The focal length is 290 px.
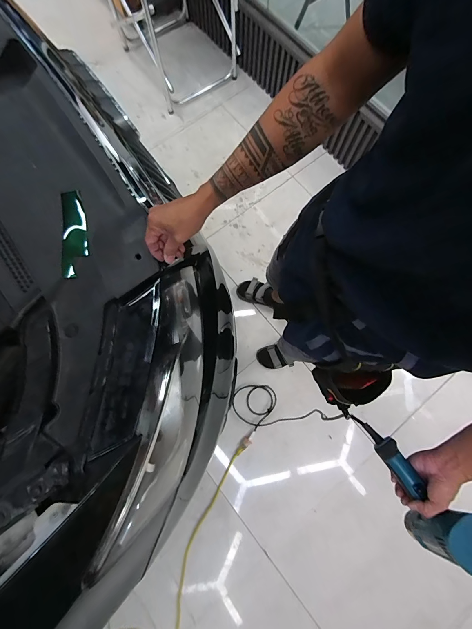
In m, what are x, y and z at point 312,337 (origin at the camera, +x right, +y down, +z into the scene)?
(0.131, 0.039, 0.497)

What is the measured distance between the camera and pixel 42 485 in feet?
1.251

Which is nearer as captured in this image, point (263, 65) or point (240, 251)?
point (240, 251)

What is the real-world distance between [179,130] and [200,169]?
0.216 metres

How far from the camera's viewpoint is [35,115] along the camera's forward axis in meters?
0.572

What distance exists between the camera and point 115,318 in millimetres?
457

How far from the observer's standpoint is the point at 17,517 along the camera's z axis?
14.68 inches

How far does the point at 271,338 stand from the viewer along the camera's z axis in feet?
4.400

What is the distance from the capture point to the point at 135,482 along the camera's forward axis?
1.384 ft

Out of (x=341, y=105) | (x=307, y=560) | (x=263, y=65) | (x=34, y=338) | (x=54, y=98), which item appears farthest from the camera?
(x=263, y=65)

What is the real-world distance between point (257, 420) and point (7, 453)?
3.103ft

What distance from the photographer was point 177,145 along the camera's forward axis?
1.553 meters

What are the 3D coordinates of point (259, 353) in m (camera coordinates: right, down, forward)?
(0.102, 0.172, 1.288)

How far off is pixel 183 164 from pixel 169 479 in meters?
1.545

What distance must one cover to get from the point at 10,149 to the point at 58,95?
0.461 ft

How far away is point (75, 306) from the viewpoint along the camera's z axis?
45.8cm

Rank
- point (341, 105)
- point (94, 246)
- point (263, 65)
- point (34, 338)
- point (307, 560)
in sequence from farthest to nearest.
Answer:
point (263, 65), point (307, 560), point (94, 246), point (34, 338), point (341, 105)

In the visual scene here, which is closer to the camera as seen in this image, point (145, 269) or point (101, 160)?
point (145, 269)

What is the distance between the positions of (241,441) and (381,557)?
0.677m

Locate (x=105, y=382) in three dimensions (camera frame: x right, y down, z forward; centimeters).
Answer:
(-18.9, 9.9, 42.4)

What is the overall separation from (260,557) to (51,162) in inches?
56.42

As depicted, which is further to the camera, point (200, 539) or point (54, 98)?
point (200, 539)

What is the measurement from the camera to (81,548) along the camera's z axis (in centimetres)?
38.0
